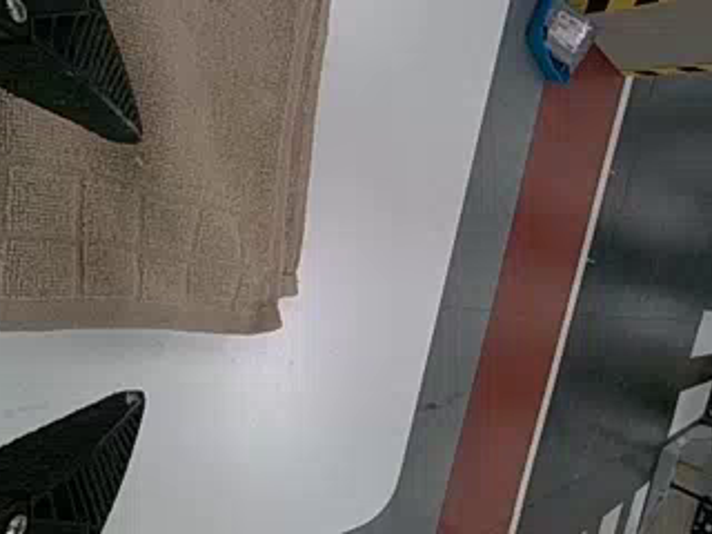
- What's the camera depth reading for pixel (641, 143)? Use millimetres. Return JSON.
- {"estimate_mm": 3074}
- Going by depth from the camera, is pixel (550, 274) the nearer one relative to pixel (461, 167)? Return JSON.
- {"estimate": false}
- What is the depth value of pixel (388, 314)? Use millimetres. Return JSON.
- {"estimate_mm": 408}
